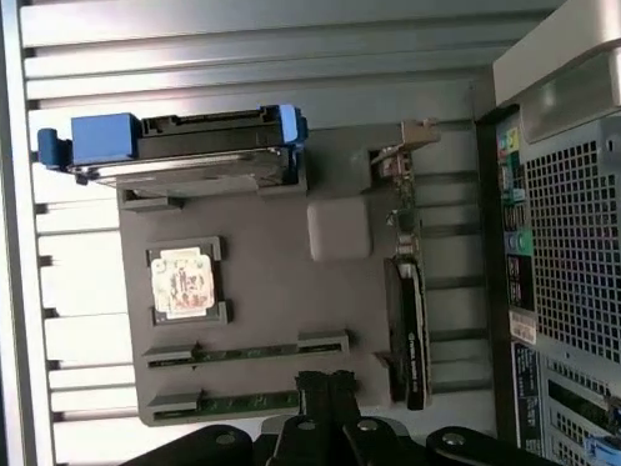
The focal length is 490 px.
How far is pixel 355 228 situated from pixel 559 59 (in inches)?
5.23

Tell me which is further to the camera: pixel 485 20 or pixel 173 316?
pixel 485 20

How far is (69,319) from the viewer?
366 millimetres

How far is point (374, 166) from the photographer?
336 mm

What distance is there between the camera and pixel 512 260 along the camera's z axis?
346mm

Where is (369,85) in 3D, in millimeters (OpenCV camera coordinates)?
(44, -111, 374)

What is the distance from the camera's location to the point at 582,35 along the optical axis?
0.738ft

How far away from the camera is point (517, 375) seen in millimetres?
357

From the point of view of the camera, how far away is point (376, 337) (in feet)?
1.19

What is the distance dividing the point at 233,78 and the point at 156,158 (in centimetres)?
17.6

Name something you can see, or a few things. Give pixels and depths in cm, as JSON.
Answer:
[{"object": "hard drive", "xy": [190, 154], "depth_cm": 21.7}, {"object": "outer ram", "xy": [235, 402], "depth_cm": 35.6}, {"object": "computer case", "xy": [596, 242], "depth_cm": 25.0}, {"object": "expansion card", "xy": [406, 330], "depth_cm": 29.4}, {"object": "inner ram", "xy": [251, 351], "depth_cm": 35.5}, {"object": "processor", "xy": [188, 282], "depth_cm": 34.8}]

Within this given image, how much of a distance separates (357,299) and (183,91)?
20.4 centimetres

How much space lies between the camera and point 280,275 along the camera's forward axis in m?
0.36

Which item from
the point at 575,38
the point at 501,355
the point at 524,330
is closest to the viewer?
the point at 575,38

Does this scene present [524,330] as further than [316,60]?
No

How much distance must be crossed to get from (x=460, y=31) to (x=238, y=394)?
32.0cm

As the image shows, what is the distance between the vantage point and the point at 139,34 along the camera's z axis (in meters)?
0.37

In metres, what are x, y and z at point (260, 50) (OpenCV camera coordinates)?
(-0.038, -0.138, 0.372)
